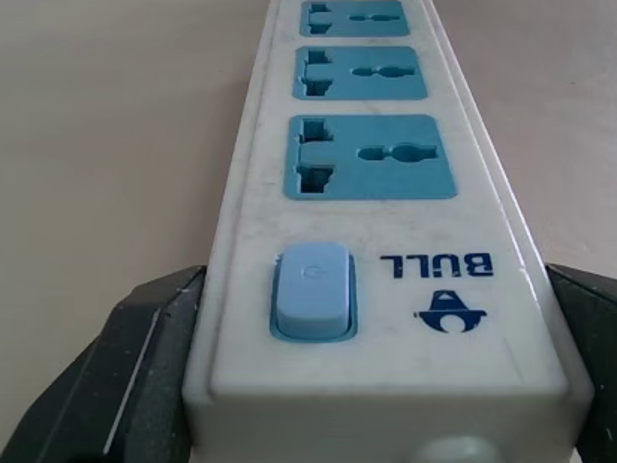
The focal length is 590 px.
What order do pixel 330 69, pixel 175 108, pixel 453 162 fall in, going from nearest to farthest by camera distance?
pixel 453 162 < pixel 330 69 < pixel 175 108

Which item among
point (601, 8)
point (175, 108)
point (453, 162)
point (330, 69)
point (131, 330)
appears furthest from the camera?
point (601, 8)

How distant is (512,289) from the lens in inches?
3.52

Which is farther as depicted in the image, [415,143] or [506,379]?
[415,143]

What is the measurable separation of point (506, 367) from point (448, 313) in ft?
0.04

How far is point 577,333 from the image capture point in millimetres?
85

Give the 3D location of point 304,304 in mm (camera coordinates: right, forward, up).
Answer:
(-1, 83, -10)

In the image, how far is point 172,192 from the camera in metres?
0.17

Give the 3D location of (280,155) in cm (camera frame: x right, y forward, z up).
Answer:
(-0.6, 12.3, 1.6)

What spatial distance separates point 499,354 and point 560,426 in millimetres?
12

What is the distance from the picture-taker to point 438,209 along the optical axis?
0.348 ft

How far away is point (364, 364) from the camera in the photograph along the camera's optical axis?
79 mm

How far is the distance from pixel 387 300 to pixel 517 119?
0.15 metres

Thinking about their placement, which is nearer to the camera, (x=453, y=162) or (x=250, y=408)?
(x=250, y=408)

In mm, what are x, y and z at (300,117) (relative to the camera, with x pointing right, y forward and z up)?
(-2, 134, 26)

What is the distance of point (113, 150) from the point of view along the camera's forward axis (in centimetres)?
18.3

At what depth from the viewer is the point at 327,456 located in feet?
0.27

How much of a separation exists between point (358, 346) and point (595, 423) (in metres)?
0.03

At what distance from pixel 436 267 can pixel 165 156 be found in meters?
0.11

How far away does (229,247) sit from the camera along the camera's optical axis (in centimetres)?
10.0

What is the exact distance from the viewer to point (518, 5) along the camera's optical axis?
1.041 feet

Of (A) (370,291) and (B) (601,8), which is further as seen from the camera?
(B) (601,8)

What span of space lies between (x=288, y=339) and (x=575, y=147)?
164 mm
